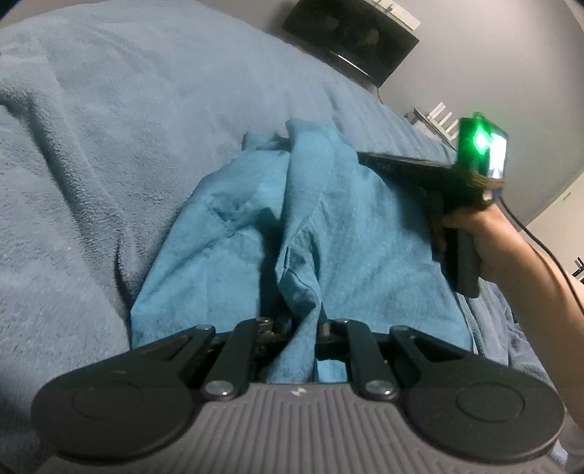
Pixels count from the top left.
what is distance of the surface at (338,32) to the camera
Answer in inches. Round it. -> 52 inches
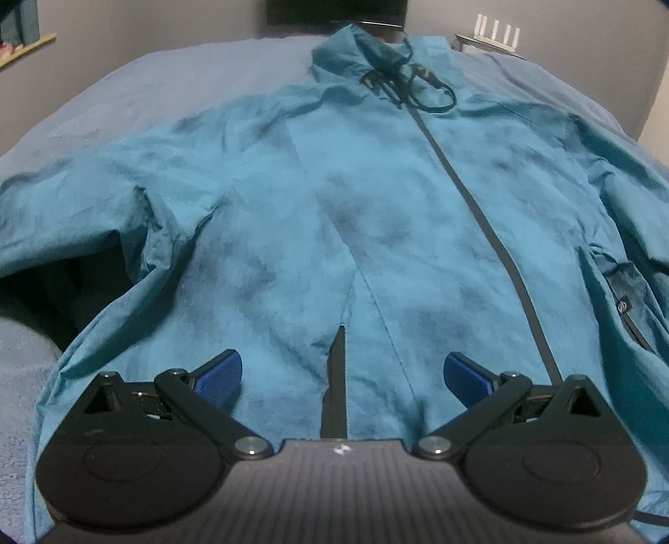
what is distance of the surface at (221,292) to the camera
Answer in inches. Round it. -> 8 inches
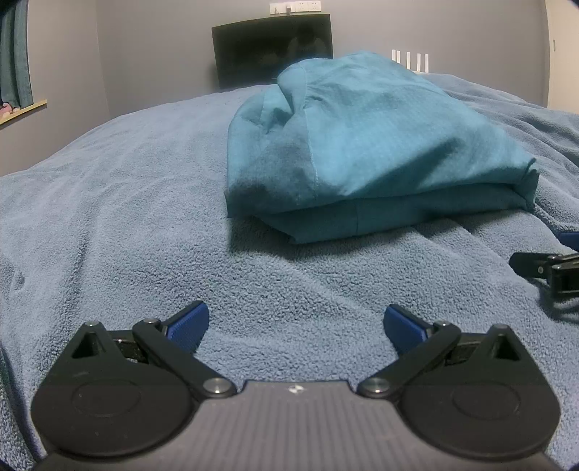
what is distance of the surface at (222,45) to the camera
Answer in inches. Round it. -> 55 inches
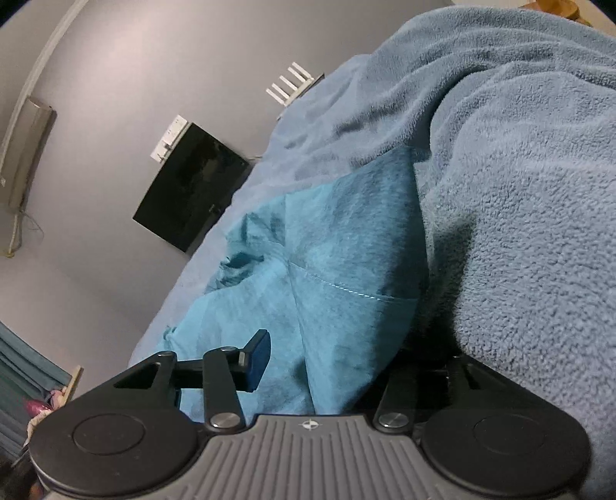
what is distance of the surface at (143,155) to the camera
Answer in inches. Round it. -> 66 inches
